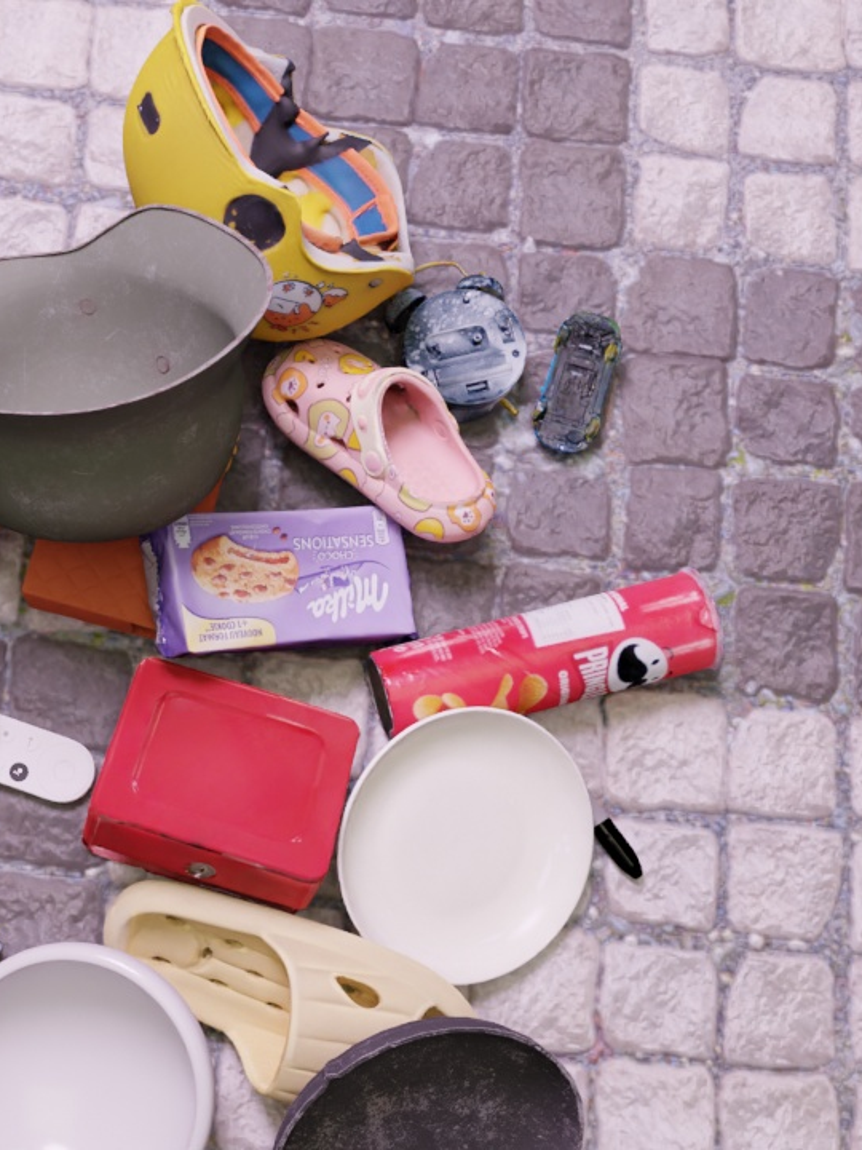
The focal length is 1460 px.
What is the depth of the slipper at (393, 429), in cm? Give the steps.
Opposite edges: (279, 353), (492, 517)
Physical size across the view ≈ 18.4 cm
Apparent size = √((492 - 279)² + (517 - 353)²) = 269 px
Distance = focal length × physical size / apparent size = 1460 × 18.4 / 269 = 99.9 cm
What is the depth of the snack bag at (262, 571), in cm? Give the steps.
Opposite edges: (147, 589), (409, 570)
Physical size across the view ≈ 17.6 cm
Apparent size = √((409 - 147)² + (589 - 570)²) = 263 px
Distance = focal length × physical size / apparent size = 1460 × 17.6 / 263 = 97.7 cm
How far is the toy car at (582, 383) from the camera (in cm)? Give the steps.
Opposite edges: (600, 314), (557, 453)
Physical size across the view ≈ 10.6 cm
Apparent size = √((600 - 557)² + (453 - 314)²) = 145 px
Distance = focal length × physical size / apparent size = 1460 × 10.6 / 145 = 106.7 cm
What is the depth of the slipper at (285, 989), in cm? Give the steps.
Opposite edges: (153, 878), (469, 1015)
Physical size across the view ≈ 21.5 cm
Apparent size = √((469 - 153)² + (1015 - 878)²) = 344 px
Distance = focal length × physical size / apparent size = 1460 × 21.5 / 344 = 91.2 cm
